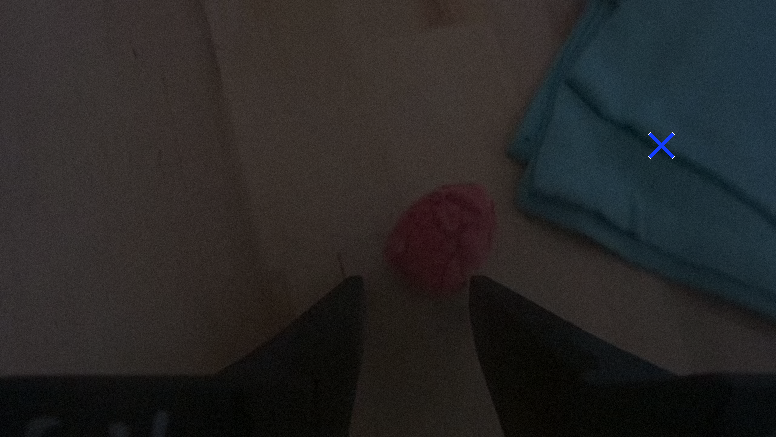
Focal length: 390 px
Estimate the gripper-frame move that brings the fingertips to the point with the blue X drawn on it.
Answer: 7.3cm to the right, then 3.6cm up, then 2.3cm forward
